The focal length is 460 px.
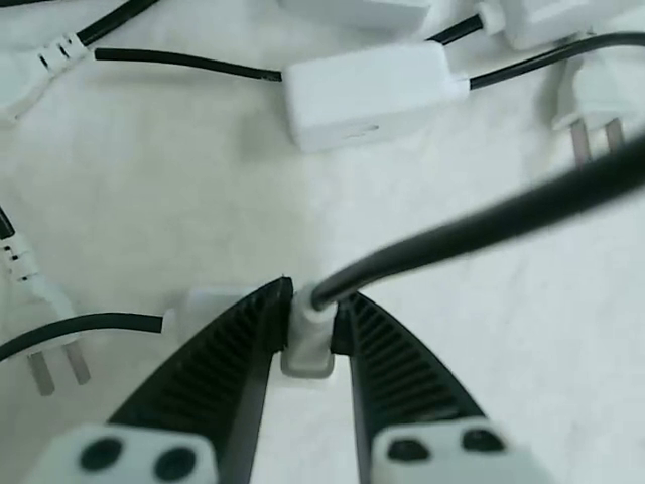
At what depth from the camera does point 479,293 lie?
0.15 meters

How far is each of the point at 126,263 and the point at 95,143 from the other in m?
0.04

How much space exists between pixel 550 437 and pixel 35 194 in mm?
190

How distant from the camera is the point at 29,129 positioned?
0.15 metres

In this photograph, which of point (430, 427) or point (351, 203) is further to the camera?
point (351, 203)

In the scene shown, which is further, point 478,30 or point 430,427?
point 478,30

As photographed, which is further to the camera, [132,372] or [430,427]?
[132,372]

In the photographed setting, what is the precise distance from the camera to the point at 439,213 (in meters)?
0.15

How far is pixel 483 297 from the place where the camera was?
5.94 inches

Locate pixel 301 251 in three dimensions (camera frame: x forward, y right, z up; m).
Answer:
(0.152, -0.005, -0.005)

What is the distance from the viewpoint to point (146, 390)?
88 millimetres

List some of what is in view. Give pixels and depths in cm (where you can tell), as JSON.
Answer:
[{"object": "held plug", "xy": [304, 348], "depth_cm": 12.3}, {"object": "plain socket block", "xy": [368, 91]}]

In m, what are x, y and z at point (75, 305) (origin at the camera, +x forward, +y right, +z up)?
(0.155, -0.082, -0.024)

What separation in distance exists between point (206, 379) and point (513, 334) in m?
0.11

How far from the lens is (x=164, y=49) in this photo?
0.494 ft

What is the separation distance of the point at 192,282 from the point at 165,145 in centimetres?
4.6

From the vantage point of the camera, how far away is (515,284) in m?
0.15

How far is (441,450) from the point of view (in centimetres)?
7.4
